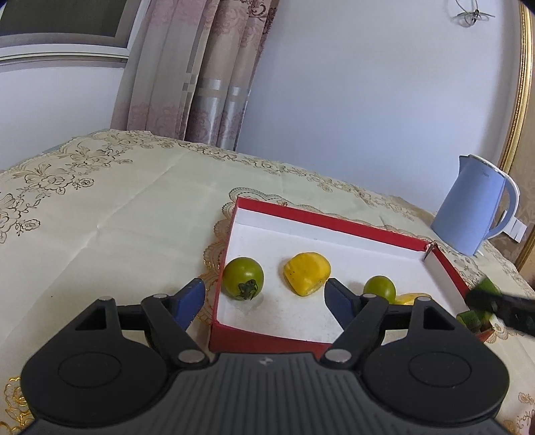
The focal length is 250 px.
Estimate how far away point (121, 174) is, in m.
0.343
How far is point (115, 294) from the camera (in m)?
0.166
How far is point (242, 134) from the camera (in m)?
1.290
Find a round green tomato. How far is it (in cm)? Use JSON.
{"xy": [242, 274], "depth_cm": 18.9}
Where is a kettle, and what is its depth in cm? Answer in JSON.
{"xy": [465, 216], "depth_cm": 46.1}
